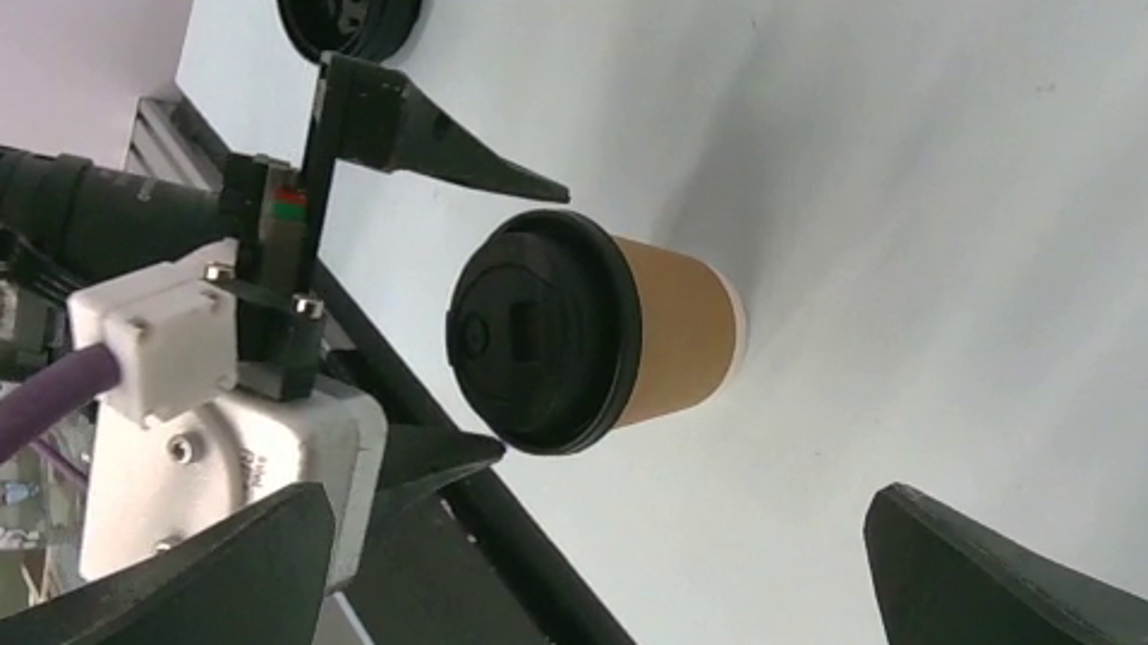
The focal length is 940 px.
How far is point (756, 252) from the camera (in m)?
0.386
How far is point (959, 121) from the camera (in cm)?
32.7
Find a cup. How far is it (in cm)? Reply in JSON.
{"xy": [585, 332], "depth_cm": 31.7}
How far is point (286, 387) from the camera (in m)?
0.164
